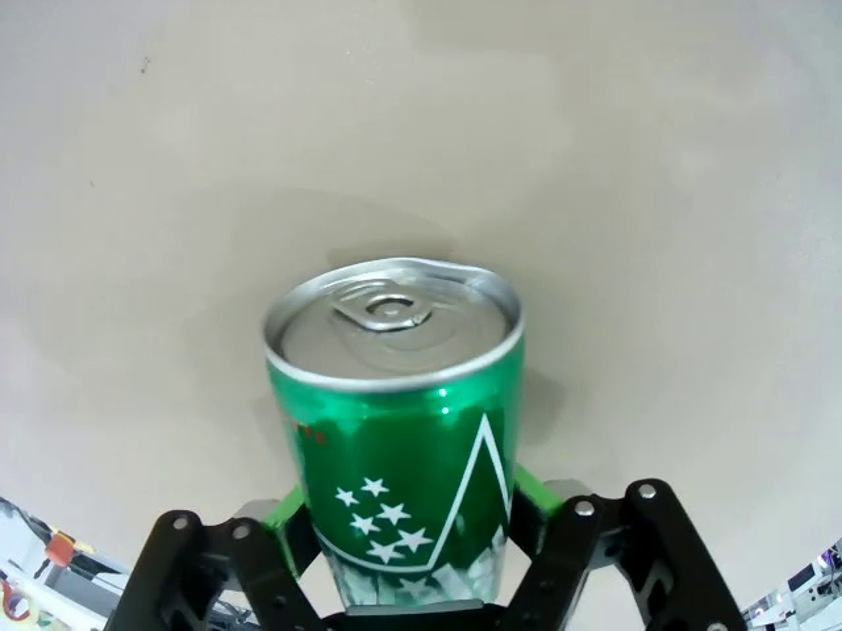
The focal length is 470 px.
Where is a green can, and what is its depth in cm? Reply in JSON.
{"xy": [396, 354], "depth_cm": 9.8}
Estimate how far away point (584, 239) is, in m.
0.111
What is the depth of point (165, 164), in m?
0.108
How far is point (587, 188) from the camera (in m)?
0.104
